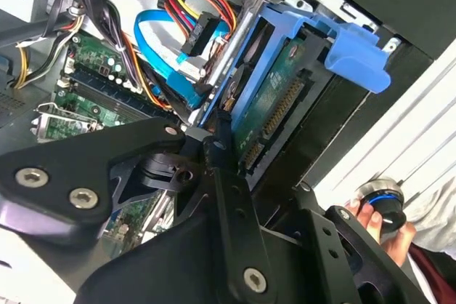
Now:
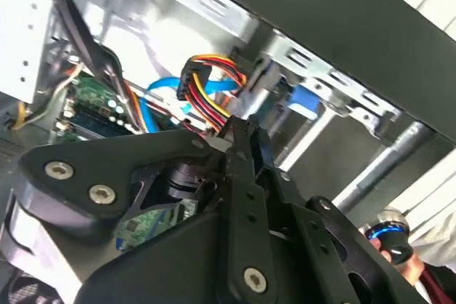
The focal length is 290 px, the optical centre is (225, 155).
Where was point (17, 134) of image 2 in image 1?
[19, 92]
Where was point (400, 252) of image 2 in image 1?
[393, 222]
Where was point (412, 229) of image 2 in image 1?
[406, 200]
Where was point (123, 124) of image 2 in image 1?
[122, 83]
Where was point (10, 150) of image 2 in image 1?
[10, 105]
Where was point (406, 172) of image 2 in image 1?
[386, 91]
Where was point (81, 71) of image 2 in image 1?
[82, 28]
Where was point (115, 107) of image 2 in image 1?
[114, 65]
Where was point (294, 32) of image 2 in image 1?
out of view
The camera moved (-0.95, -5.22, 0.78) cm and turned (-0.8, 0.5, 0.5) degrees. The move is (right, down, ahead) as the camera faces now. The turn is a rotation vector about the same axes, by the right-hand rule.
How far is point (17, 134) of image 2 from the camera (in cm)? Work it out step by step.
In image 1: (19, 92)
Lens distortion: small
Corrected for the turn = (19, 92) rotated by (0.8, -0.5, -0.5) degrees = (14, 89)
Shift in y = 89 - 134 = -45 px
Pixels from centre = 89 - 155 = -66 px
Depth = (focal length · move down - pixels from centre · move ahead) / shift = (290 · (-5.22) - (-66) · 0.78) / (-45) = (-1513.8 - (-51.48)) / (-45) = -1462.32 / (-45) = 32.5 cm
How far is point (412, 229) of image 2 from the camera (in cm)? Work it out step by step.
In image 1: (406, 200)
Lens distortion: small
Corrected for the turn = (406, 200) rotated by (0.8, -0.5, -0.5) degrees = (403, 194)
Shift in y = 194 - 229 = -35 px
Pixels from centre = 194 - 155 = 39 px
Depth = (focal length · move down - pixels from centre · move ahead) / shift = (290 · (-5.22) - 39 · 0.78) / (-35) = (-1513.8 - 30.42) / (-35) = -1544.22 / (-35) = 44.1 cm
